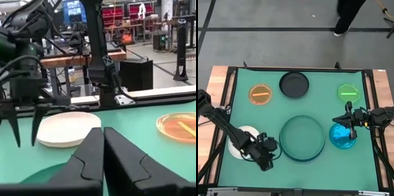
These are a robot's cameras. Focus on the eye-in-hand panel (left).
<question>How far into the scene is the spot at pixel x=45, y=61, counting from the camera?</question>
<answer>2076mm</answer>
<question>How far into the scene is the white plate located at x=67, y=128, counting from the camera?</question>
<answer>624mm</answer>
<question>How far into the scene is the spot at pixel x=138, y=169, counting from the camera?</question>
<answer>66mm</answer>
